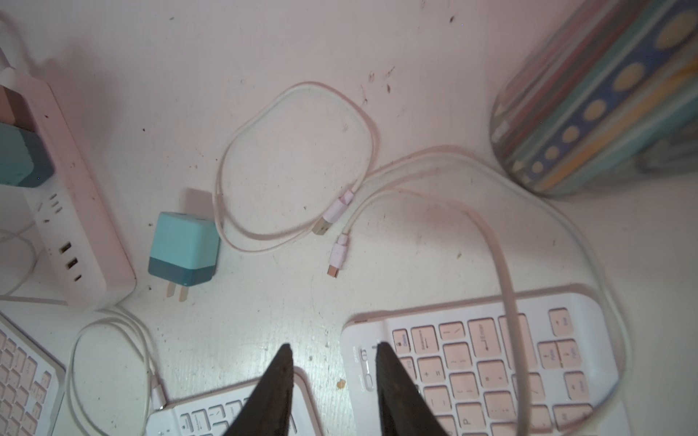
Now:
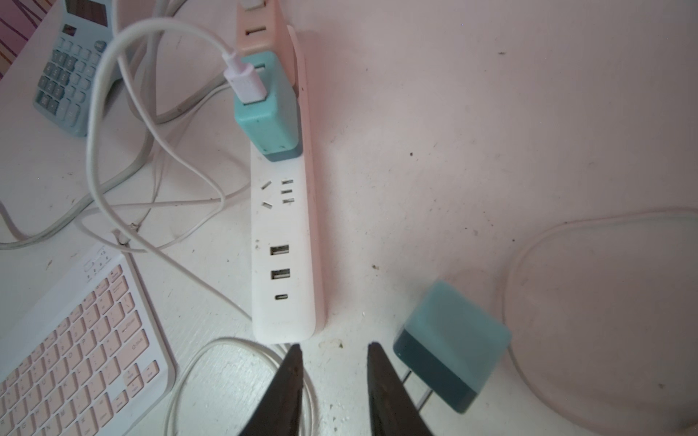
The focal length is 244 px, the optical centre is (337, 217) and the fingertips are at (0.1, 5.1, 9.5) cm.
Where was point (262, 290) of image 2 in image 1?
[64, 280]
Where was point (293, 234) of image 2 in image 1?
[70, 231]
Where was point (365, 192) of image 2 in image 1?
[127, 174]
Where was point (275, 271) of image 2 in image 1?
[67, 264]
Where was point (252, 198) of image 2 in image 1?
[36, 221]
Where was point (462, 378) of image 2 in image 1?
[183, 266]
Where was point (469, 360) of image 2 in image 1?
[185, 253]
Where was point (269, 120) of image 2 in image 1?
out of view
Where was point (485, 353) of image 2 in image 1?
[192, 244]
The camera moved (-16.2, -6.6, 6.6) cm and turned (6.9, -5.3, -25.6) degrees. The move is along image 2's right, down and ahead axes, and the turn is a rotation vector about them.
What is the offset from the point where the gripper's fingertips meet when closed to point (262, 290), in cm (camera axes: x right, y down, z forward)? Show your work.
Match in image 1: (64, 280)
Lens distortion: small
Without the rotation = (64, 280) rotated by (-6.9, 5.3, 25.6) degrees = (102, 193)
Disparity in x = 102 - 262 = -160 px
Pixels from centre = 102 - 337 = -235 px
Depth = (focal length * move right - pixels from centre * move ahead) / disparity = (244 * (-16.2) - (-235) * 6.6) / (-160) = (-3952.8 - (-1551)) / (-160) = -2401.8 / (-160) = 15.0 cm
Right of the camera ≈ -4.6 cm
Down from the camera ≈ 4.1 cm
Offset = (right, down, depth) - fingertips = (-4.6, 4.1, 15.0) - (0.1, 5.1, 9.5) = (-4.7, -1.0, 5.5) cm
Is that point where the fingertips would close? no
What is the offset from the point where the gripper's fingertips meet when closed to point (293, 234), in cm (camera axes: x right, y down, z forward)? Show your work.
Match in image 1: (70, 231)
Lens distortion: small
Without the rotation = (70, 231) rotated by (-6.9, 5.3, 25.6) degrees = (129, 156)
Disparity in x = 129 - 293 = -164 px
Pixels from centre = 129 - 337 = -208 px
Depth = (focal length * move right - pixels from centre * move ahead) / disparity = (244 * (-16.2) - (-208) * 6.6) / (-164) = (-3952.8 - (-1372.8)) / (-164) = -2580 / (-164) = 15.7 cm
Right of the camera = (x - centre x) * depth / focal length = (293 - 337) * 15.7 / 244 = -2.8 cm
Down from the camera = (y - centre y) * depth / focal length = (234 - 217) * 15.7 / 244 = 1.1 cm
Offset = (right, down, depth) - fingertips = (-2.8, 1.1, 15.7) - (0.1, 5.1, 9.5) = (-2.9, -4.0, 6.2) cm
Is that point where the fingertips would close? no
